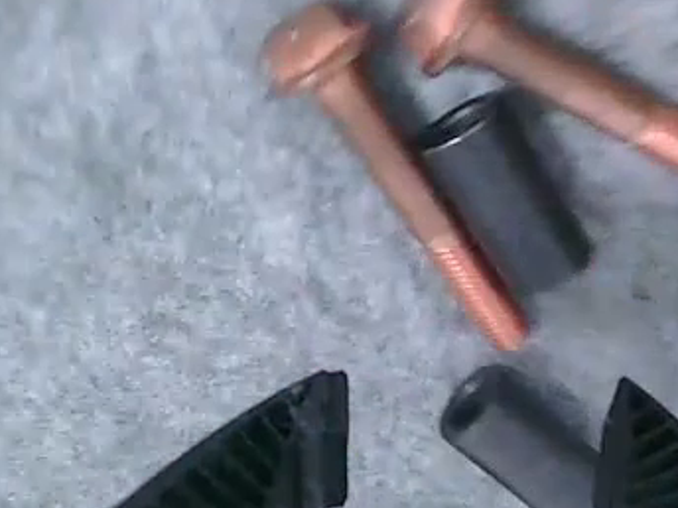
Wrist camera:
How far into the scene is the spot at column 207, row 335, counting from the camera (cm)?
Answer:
approx. 18.4 centimeters
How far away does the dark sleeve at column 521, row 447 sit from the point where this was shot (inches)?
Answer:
approx. 6.7 inches
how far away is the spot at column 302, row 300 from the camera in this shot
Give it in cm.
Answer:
approx. 17.9 centimeters
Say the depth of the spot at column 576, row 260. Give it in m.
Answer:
approx. 0.156 meters
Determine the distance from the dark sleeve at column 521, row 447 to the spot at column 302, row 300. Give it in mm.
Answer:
approx. 52 millimeters
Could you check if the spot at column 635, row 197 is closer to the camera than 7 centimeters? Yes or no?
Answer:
no
